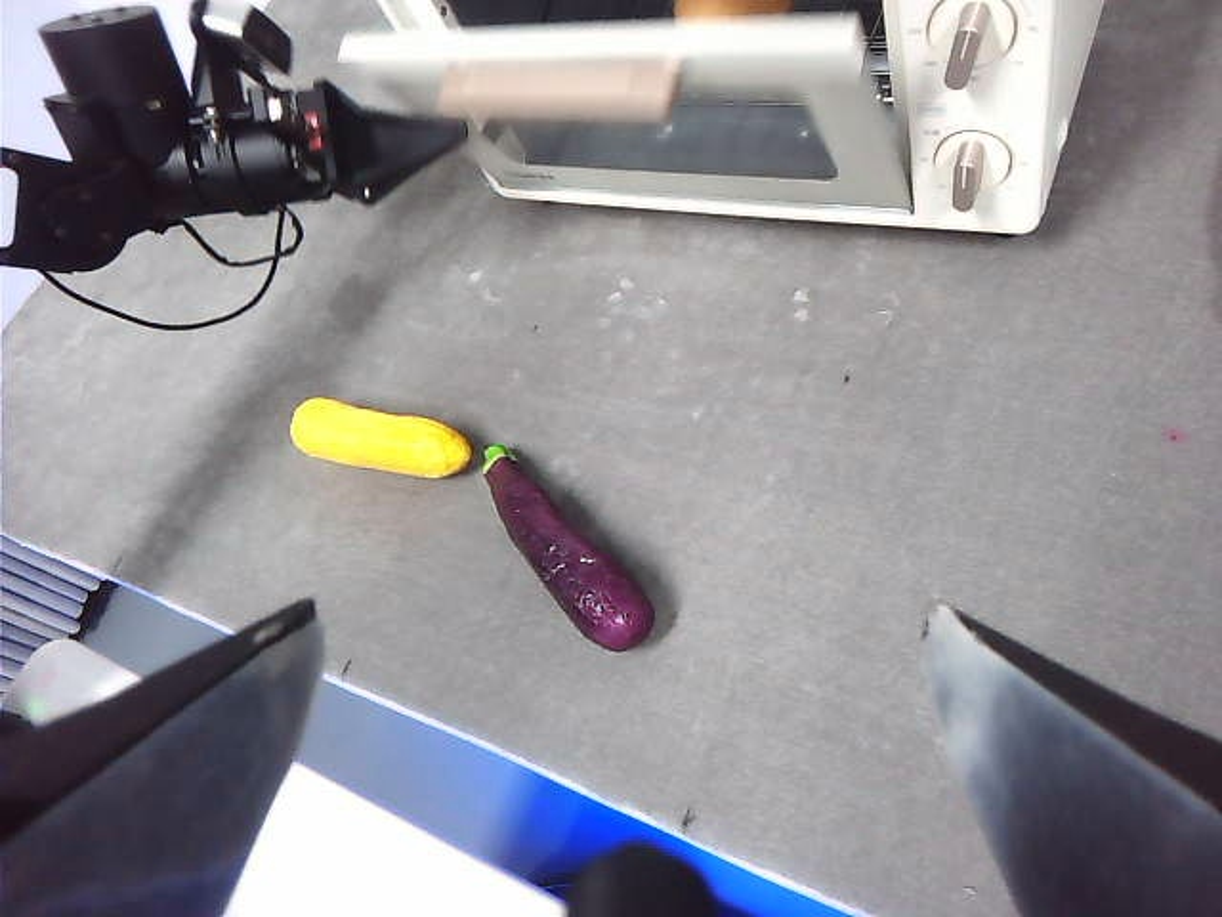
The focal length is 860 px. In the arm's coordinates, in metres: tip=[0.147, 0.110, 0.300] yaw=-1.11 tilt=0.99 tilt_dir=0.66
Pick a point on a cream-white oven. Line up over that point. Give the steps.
Cream-white oven: pixel (888, 113)
Spot straight below the gripper: (815, 890)
Offset right in the picture ~ 0.089 m
Offset up in the picture ~ 0.341 m
Picture right, in the arm's axes = (cos(yaw), sin(yaw)) = (cos(-1.11), sin(-1.11)) = (0.445, -0.896)
Picture up, in the arm's axes = (-sin(yaw), cos(yaw)) = (0.896, 0.445)
Move = offset right * picture right + offset up * picture up = 0.089 * (0.445, -0.896) + 0.341 * (0.896, 0.445) = (0.345, 0.072) m
Target = tip + move = (0.147, 0.110) + (0.345, 0.072) = (0.492, 0.182) m
Length of the move = sqrt(0.345**2 + 0.072**2) = 0.352 m
Lined up before moving (within 0.02 m)? 0.352 >= 0.02, so no
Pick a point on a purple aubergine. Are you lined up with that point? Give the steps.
Purple aubergine: pixel (583, 577)
Spot straight below the gripper: (815, 890)
Offset right in the picture ~ -0.095 m
Offset up in the picture ~ 0.140 m
Picture right, in the arm's axes = (cos(yaw), sin(yaw)) = (cos(-1.11), sin(-1.11)) = (0.445, -0.896)
Picture up, in the arm's axes = (-sin(yaw), cos(yaw)) = (0.896, 0.445)
Move = offset right * picture right + offset up * picture up = -0.095 * (0.445, -0.896) + 0.140 * (0.896, 0.445) = (0.083, 0.147) m
Target = tip + move = (0.147, 0.110) + (0.083, 0.147) = (0.230, 0.257) m
Length of the move = sqrt(0.083**2 + 0.147**2) = 0.169 m
Lined up (within 0.02 m)? 0.169 >= 0.02, so no
